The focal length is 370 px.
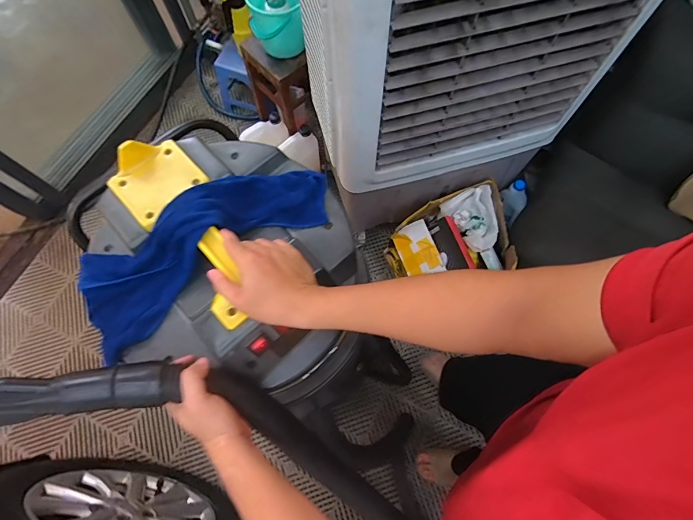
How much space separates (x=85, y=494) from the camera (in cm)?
96.4

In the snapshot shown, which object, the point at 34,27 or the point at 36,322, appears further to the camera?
the point at 34,27

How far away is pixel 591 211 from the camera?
3.830 feet

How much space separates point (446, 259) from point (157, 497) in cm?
118.1

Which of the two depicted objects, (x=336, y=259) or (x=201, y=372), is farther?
(x=336, y=259)

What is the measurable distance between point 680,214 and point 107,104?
7.372 ft

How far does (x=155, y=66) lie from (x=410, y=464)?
198.1cm

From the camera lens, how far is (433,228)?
1.274 m

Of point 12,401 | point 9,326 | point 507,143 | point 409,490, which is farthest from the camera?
point 9,326

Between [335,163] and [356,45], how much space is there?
0.433 meters

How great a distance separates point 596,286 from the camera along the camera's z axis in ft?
0.917

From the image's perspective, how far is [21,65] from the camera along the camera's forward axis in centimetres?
170.9

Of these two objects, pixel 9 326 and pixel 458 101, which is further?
pixel 9 326

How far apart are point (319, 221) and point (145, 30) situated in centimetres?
164.8

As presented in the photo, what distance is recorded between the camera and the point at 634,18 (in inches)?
31.24

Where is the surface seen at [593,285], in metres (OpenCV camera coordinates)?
(0.191, 0.020, 0.282)

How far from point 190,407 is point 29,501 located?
2.726 ft

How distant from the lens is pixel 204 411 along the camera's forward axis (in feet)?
1.346

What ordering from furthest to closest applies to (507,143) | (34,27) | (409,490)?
(34,27), (409,490), (507,143)

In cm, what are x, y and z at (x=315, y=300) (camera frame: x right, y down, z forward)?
(-3.6, 4.7, 42.2)

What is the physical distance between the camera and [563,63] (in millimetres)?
869

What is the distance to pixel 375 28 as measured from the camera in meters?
0.627

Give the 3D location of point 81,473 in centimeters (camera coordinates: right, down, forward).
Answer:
(-75.0, 60.3, 103.4)
